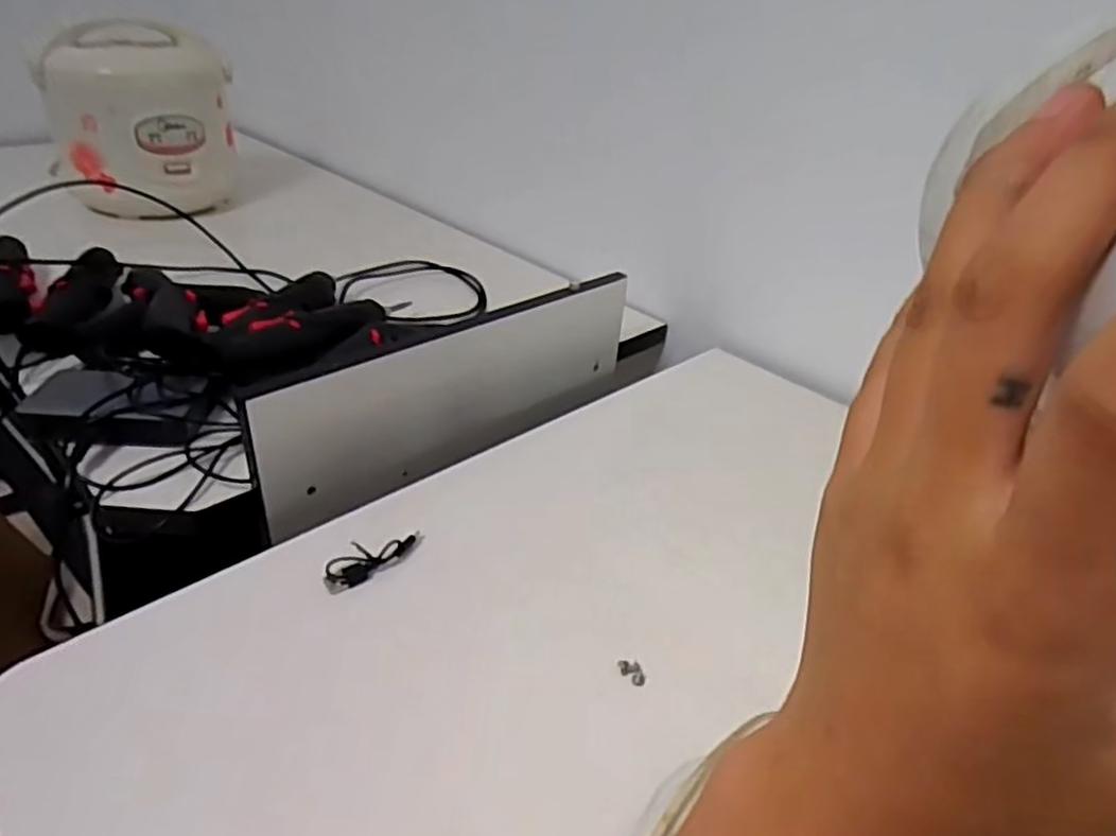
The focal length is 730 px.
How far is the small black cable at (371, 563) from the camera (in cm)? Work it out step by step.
Edge pixels: (328, 590), (418, 533)
Physical span ≈ 7.2 cm
Apparent span = √((418 - 328)² + (590 - 533)²) = 107 px
Depth = focal length · physical span / apparent span = 730 · 7.2 / 107 = 49.1 cm
